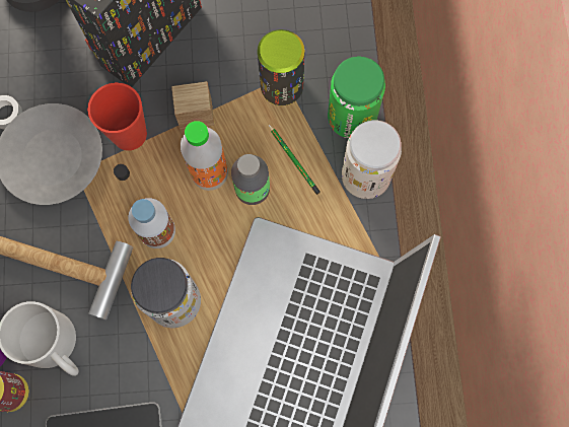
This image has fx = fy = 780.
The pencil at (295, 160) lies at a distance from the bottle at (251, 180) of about 0.12 metres.
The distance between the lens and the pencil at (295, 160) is 1.15 metres.
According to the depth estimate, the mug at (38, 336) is 1.09 metres from the camera.
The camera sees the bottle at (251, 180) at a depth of 1.06 metres.
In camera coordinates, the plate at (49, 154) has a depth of 1.16 metres.
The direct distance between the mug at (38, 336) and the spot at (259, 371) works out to 0.32 metres.
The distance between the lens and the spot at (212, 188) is 1.14 metres.
